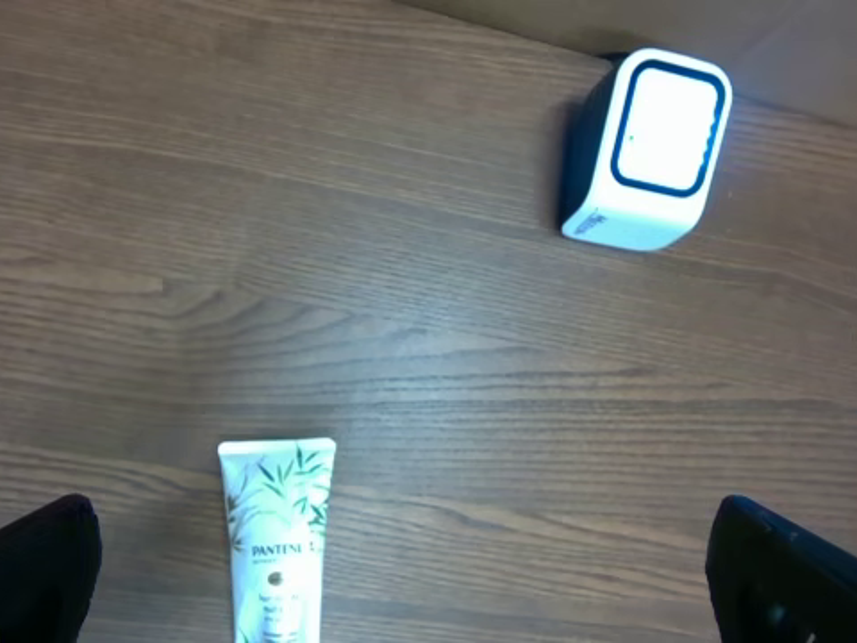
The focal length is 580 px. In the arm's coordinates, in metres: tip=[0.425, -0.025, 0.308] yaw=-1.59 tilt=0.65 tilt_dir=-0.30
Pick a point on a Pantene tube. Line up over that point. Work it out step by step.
Pantene tube: pixel (274, 470)
Where the gripper would land: (298, 443)
Gap right in the image ≈ -0.015 m
Gap up in the image ≈ -0.017 m
Image right, in the arm's axes = (cos(yaw), sin(yaw)) = (cos(-1.59), sin(-1.59)) = (-0.019, -1.000)
Image up, in the arm's axes = (-sin(yaw), cos(yaw)) = (1.000, -0.019)
Move = gap right × image right + gap up × image up = -0.015 × (-0.019, -1.000) + (-0.017) × (1.000, -0.019) = (-0.017, 0.015) m
Goal = tip + move = (0.425, -0.025) + (-0.017, 0.015) = (0.408, -0.010) m
Distance to move = √((-0.017)² + 0.015²) = 0.023 m
Already lined up (within 0.02 m)? 0.023 ≥ 0.02, so no
